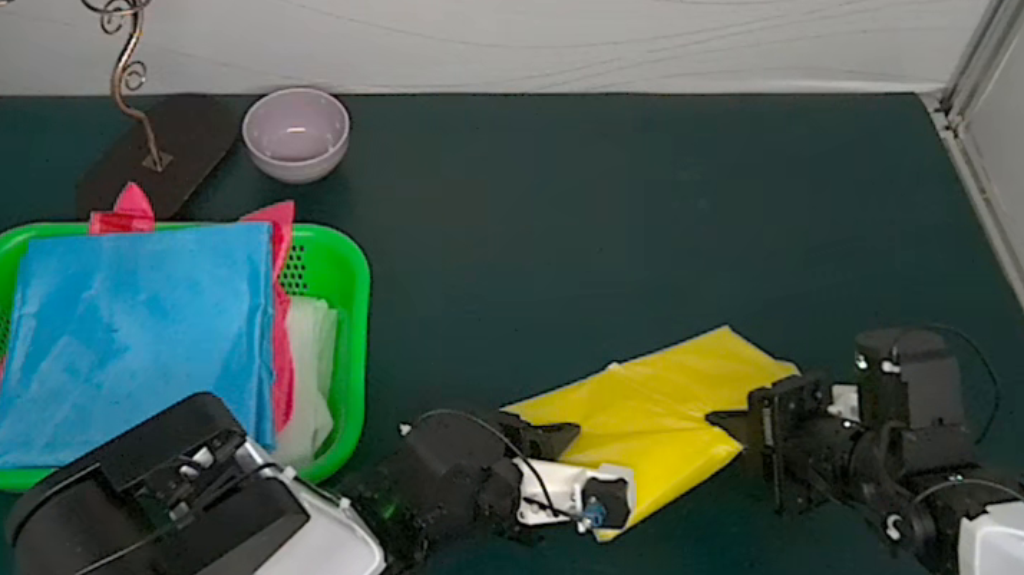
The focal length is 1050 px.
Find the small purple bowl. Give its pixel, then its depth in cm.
(297, 138), 116.1 cm
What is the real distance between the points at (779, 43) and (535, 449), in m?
0.62
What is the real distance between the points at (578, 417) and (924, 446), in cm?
30.0
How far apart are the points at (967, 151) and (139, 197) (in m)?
0.96
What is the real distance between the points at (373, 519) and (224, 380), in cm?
22.0
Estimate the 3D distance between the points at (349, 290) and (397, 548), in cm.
28.0
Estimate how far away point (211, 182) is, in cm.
114.9
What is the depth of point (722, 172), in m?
1.19
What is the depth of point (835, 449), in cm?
75.3
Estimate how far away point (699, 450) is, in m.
0.83
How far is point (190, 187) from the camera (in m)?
1.13
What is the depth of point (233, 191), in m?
1.19
